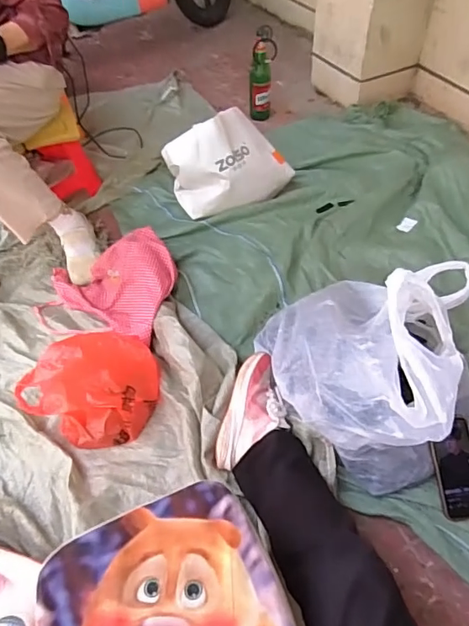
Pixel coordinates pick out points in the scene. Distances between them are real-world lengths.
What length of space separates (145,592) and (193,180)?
100.0 cm

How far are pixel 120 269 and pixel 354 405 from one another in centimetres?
66.6

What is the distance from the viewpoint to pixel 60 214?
4.234 ft

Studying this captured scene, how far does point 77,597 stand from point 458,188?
1261 millimetres

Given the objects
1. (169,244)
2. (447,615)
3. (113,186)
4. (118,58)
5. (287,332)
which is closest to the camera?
(447,615)

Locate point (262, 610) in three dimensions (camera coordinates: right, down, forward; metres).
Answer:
(0.031, 0.325, 0.538)

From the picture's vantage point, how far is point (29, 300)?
1235 millimetres

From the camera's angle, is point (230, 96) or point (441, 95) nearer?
point (441, 95)

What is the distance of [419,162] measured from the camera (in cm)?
153.3

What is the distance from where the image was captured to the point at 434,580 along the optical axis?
774 millimetres

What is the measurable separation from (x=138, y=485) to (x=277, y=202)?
86.8 centimetres

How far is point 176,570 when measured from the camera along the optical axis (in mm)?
578

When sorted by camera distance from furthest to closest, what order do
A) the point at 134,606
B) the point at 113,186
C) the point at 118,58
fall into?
the point at 118,58 > the point at 113,186 > the point at 134,606

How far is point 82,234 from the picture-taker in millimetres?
1315

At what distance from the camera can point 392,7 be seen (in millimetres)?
1532

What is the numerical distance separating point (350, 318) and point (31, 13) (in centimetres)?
98.9

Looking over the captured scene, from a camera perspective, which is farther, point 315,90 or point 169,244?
point 315,90

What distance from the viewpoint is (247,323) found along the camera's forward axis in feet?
3.726

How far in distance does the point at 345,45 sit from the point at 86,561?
67.36 inches

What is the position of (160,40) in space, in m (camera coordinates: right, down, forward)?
(-0.382, -1.396, 2.523)

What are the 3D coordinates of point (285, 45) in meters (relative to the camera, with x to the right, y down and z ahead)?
(0.235, -1.235, 2.268)

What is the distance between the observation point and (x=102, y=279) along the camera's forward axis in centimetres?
123.3
